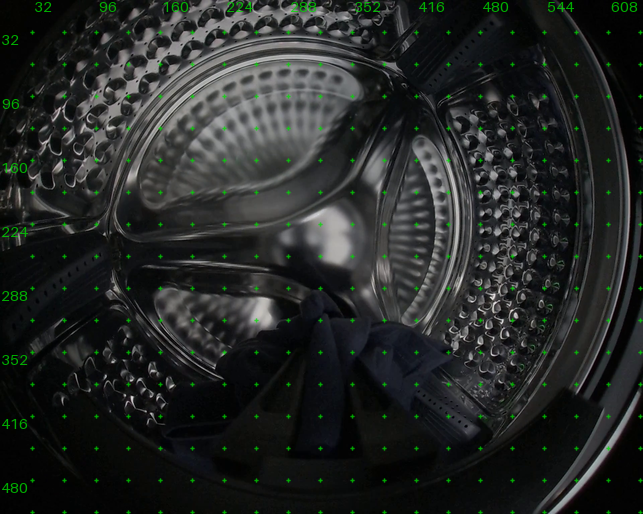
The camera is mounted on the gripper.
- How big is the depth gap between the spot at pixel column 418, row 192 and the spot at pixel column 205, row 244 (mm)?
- 72 mm
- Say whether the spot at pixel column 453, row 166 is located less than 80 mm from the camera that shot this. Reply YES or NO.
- NO
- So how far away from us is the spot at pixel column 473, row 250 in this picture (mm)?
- 230 mm
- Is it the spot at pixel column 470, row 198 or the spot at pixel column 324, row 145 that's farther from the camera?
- the spot at pixel column 470, row 198
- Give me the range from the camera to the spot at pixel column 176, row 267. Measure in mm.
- 150 mm
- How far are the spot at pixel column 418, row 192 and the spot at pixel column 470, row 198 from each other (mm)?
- 100 mm
